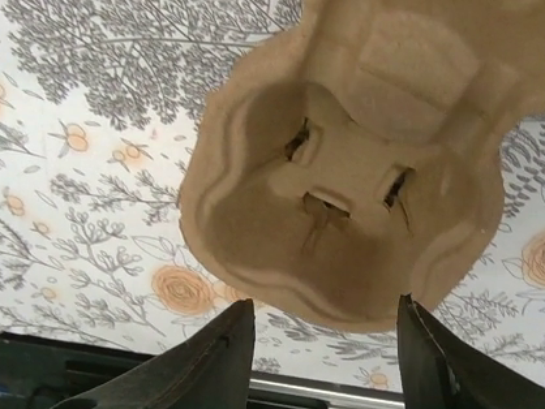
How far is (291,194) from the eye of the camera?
0.230 meters

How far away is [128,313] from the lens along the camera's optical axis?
34.2cm

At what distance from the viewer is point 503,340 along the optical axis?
10.97 inches

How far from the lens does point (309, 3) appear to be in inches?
5.75

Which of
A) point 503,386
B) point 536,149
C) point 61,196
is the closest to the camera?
point 503,386

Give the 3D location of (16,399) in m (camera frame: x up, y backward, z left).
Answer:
(-0.160, -0.431, 0.209)

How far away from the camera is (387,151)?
210mm

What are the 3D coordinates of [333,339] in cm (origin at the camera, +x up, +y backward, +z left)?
(-8.4, -31.0, -3.8)

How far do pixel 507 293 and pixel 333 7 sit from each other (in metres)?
0.187

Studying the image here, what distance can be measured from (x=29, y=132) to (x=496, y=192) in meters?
0.235

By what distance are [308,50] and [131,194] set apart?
16.2 centimetres

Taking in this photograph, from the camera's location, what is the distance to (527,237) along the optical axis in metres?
0.241

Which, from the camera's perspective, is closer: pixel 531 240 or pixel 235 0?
pixel 235 0

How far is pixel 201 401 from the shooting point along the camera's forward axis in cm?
8.9

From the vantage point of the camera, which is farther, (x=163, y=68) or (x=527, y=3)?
(x=163, y=68)

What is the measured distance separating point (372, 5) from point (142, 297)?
0.242 meters

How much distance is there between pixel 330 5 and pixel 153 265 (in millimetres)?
207

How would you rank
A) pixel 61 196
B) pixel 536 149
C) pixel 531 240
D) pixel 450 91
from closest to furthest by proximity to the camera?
pixel 450 91 < pixel 536 149 < pixel 531 240 < pixel 61 196

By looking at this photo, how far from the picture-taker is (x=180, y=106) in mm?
253

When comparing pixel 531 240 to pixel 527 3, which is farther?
pixel 531 240

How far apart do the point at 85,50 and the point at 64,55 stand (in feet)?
0.038

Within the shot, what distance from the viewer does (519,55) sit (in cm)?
14.7

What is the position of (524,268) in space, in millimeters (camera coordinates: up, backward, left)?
(-33, -250, -130)
